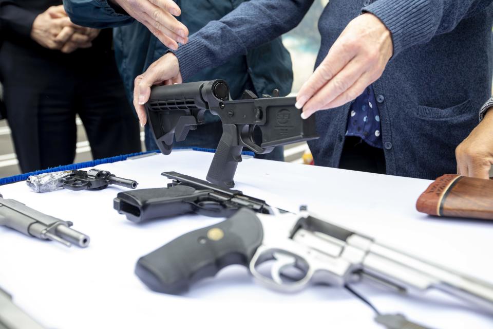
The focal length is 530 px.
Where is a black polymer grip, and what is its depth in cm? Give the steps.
Pixel: (202, 254)
Opposite edges: (141, 279), (261, 226)
Span in the image = √((261 − 141)² + (279 − 226)²) = 131 px
Actual span ≈ 12.0 cm
Depth = focal length × actual span ÷ span in the image = 530 × 12.0 ÷ 131 = 48.5 cm
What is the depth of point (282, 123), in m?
0.646
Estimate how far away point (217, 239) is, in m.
0.497
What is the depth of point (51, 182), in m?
0.719
